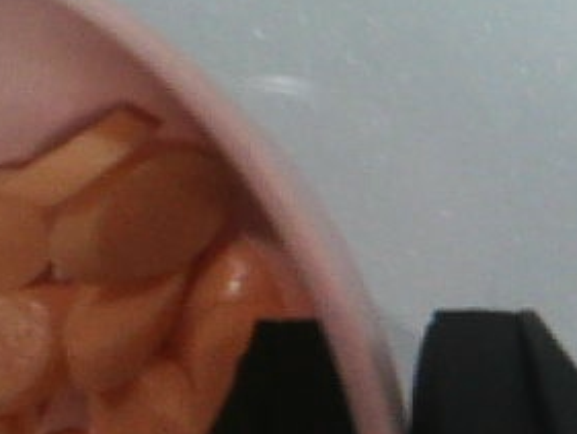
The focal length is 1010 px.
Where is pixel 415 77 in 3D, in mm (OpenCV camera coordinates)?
(22, -24, 173)

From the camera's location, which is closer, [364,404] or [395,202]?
[364,404]

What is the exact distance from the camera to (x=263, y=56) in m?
0.177

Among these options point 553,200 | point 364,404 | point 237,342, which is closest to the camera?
point 364,404

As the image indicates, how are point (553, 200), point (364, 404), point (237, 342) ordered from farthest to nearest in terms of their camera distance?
point (553, 200) > point (237, 342) > point (364, 404)

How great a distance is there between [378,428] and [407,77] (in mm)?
90

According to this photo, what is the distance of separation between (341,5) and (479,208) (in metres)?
0.043

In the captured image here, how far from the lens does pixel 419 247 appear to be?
17.5cm

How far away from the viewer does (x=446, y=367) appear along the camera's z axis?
103mm

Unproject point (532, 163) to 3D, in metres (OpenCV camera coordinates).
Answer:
(0.042, -0.009, 0.171)

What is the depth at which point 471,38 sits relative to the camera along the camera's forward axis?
0.172 m

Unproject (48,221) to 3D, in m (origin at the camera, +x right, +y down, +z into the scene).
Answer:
(-0.034, 0.000, 0.148)

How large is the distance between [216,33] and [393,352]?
6.4 centimetres

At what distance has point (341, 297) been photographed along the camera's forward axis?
151 millimetres

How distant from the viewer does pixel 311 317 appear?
148 mm

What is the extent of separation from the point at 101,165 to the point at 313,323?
4.7 centimetres

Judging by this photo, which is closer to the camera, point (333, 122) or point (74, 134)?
point (74, 134)

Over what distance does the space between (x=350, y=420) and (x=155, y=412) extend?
0.195ft

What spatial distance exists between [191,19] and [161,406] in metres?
0.069

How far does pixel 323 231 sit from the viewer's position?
162 millimetres

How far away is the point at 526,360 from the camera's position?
10.0 centimetres

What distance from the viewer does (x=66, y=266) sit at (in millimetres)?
146
